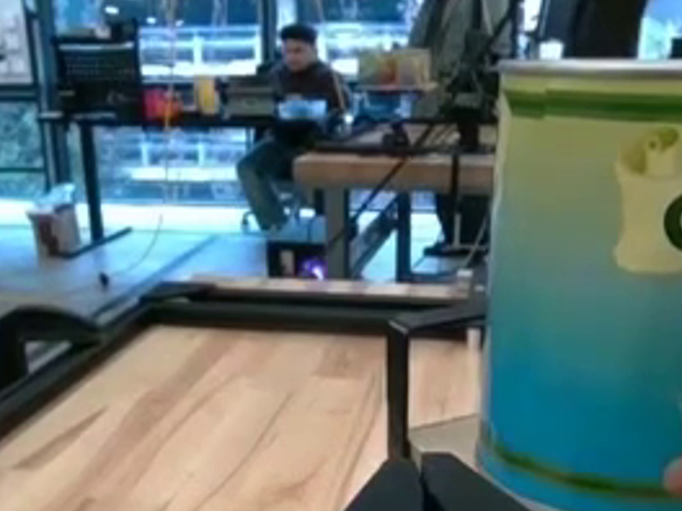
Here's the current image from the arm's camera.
* **additional distance the surface at (440, 89) beyond the surface at (621, 83) (cm):** 233.3
* **nearer of the surface at (107, 427) and the surface at (9, 166):** surface at (107, 427)
* **camera depth of the surface at (295, 416) (cm):** 59.9
* **the surface at (321, 158) camera range (cm):** 219.5
